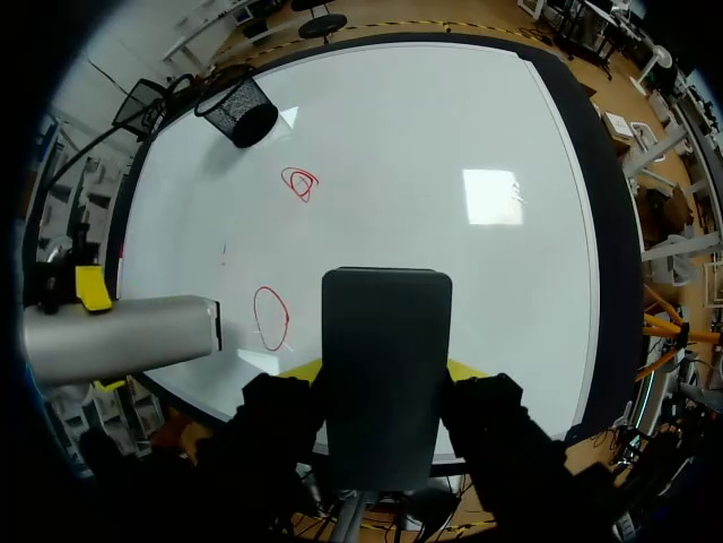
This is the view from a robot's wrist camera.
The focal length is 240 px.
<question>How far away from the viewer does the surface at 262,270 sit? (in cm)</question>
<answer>24.4 centimeters</answer>
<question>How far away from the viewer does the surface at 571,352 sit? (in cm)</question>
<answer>18.6 centimeters</answer>
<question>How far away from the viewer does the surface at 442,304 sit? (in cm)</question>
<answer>8.7 centimeters</answer>
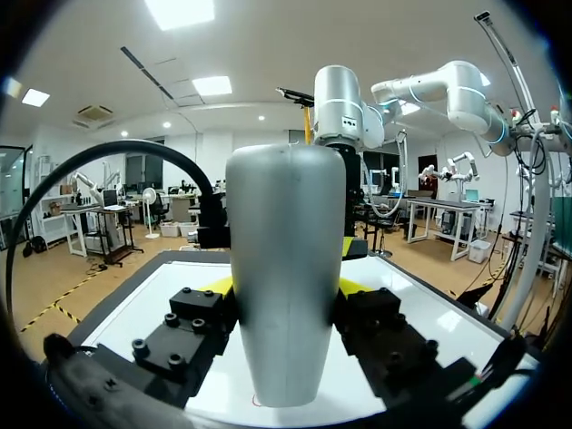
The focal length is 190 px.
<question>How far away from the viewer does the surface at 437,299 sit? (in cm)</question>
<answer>24.8 centimeters</answer>
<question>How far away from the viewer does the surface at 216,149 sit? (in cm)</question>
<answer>461.2 centimeters</answer>
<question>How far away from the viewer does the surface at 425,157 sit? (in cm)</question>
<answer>464.0 centimeters</answer>
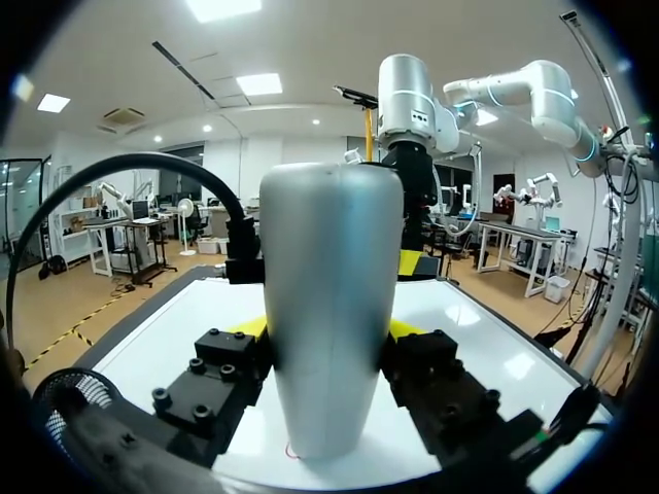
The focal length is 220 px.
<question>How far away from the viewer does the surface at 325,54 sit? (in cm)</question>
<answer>181.1 centimeters</answer>
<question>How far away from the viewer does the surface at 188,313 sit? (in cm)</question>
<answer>28.7 centimeters</answer>
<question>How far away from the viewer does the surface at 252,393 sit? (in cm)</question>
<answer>6.9 centimeters</answer>
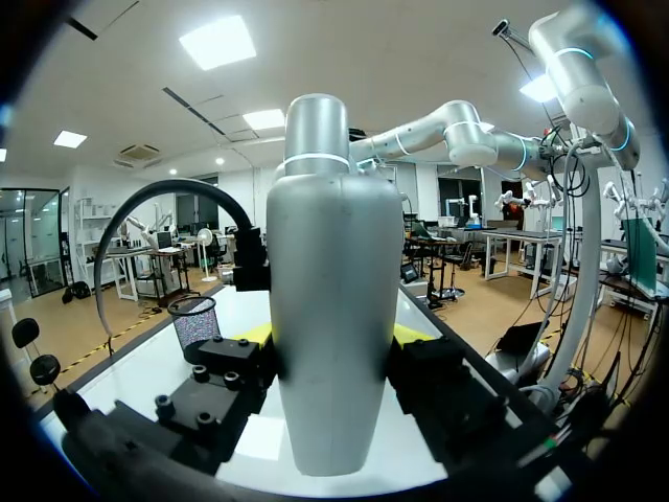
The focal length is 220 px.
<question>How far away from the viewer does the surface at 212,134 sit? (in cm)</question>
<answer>306.7 centimeters</answer>
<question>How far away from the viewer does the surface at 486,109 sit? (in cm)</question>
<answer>234.3 centimeters</answer>
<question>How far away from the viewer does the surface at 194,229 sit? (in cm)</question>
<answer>493.3 centimeters</answer>
